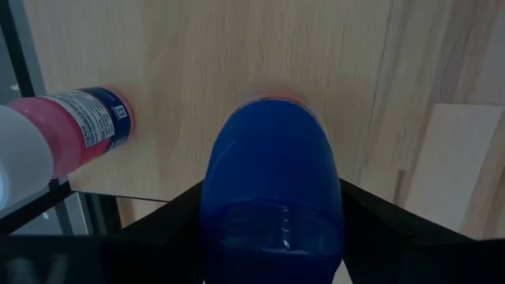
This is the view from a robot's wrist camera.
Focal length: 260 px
Prompt: How far must the end effector travel sideways and vertically to aim directly at the white cap at (25, 150)? In inches, please. Digits only. Count right and down as positive.
Response: (-3.7, -0.9)

Prompt: What lateral offset separates the blue-lidded bottle at (272, 218) from the gripper's fingertips? In inches, please. Digits only. Count right as positive.
Response: -0.2

